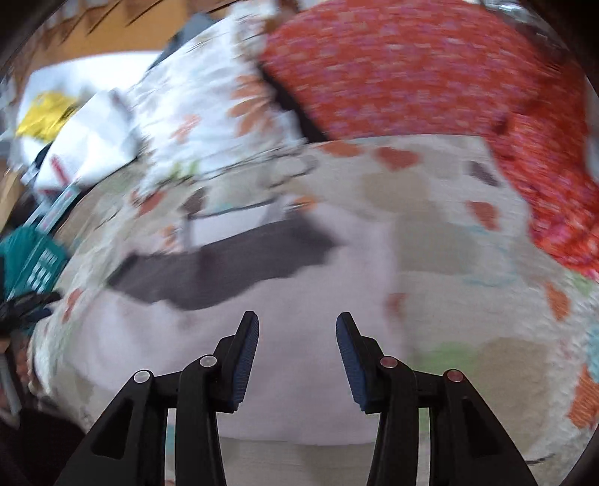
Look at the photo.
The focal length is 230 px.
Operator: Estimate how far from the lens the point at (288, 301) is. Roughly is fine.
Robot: 21 cm
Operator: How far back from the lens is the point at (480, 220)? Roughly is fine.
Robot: 24 cm
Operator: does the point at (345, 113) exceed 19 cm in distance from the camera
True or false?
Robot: True
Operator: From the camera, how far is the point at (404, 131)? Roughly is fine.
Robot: 44 cm
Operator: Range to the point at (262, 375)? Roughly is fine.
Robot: 17 cm
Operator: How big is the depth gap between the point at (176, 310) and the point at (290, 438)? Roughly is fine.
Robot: 11 cm
